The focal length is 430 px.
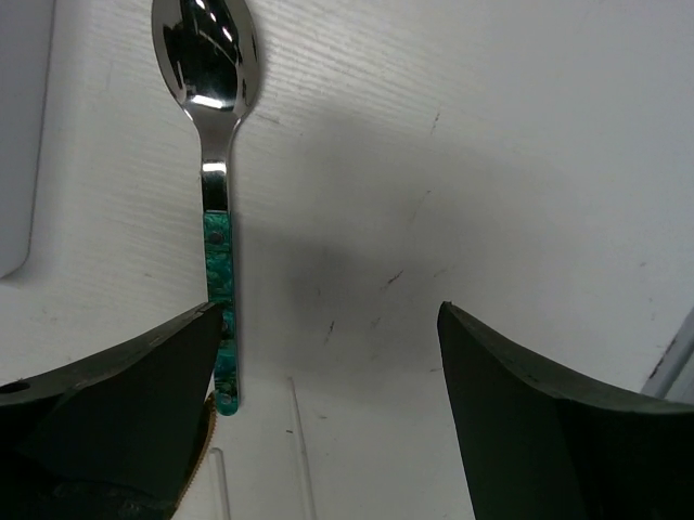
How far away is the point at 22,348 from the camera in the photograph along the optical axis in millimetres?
223

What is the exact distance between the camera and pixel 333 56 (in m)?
0.182

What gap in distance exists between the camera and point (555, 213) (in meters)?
0.209

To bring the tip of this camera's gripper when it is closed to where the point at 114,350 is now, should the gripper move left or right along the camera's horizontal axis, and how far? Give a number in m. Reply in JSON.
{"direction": "left", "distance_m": 0.048}

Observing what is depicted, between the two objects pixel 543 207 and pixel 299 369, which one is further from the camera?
pixel 299 369

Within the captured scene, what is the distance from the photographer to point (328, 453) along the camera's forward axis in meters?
0.255

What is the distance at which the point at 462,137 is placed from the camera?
195 mm

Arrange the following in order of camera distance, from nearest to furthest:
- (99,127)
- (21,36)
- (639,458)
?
(639,458) < (21,36) < (99,127)

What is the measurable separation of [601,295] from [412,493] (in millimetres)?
166

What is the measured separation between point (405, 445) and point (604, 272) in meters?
0.149

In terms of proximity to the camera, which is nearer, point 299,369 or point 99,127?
point 99,127

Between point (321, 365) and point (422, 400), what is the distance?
0.063m

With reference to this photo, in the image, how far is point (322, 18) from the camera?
17.6 cm

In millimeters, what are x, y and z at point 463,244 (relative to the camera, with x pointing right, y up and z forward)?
(58, 11, 213)

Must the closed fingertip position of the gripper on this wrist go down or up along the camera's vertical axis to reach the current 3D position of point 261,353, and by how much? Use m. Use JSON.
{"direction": "down", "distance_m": 0.031}

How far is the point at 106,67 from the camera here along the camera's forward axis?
17.9 centimetres

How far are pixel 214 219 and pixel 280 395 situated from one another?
0.353ft

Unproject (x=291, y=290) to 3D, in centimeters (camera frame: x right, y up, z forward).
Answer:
(-2.9, -1.2, 21.8)

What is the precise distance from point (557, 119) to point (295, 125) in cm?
12.0

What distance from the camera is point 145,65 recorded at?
0.180 metres

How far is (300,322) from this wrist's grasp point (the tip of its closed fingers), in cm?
7.8

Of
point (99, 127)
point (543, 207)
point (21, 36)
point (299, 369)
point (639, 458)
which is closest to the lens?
point (639, 458)

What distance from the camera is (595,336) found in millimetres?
235

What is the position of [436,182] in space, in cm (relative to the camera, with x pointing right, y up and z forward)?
(4.2, 4.0, 20.2)

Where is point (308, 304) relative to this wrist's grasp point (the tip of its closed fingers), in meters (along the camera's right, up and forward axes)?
(-0.014, -0.003, 0.072)

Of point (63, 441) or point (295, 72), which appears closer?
point (63, 441)

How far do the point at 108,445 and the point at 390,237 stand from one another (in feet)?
0.506
